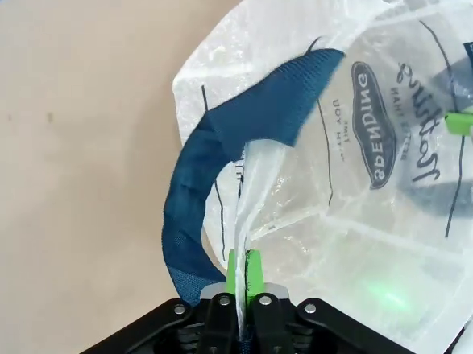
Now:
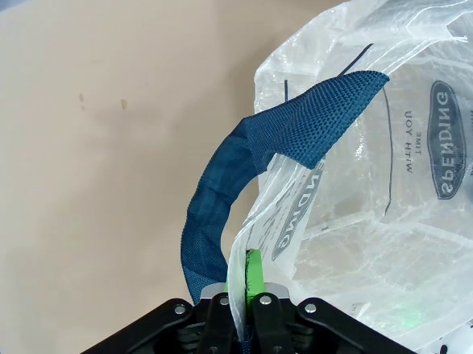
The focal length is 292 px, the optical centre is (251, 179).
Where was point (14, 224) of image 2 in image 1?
out of view
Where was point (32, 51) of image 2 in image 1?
out of view
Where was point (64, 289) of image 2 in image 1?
[31, 323]
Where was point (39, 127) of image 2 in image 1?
out of view
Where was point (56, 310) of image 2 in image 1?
[29, 346]
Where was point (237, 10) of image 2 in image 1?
[152, 11]
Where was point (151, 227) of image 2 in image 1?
[99, 248]
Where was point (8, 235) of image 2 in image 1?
out of view
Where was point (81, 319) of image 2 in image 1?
[55, 349]
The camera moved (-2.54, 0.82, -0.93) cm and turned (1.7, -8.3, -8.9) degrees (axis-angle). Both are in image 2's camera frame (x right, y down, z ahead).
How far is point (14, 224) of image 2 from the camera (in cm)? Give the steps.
Match in image 1: out of view, so can't triangulate
Depth ≈ 31.0 cm
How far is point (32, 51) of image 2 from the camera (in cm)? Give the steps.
Match in image 1: out of view, so can't triangulate
Depth ≈ 28.4 cm
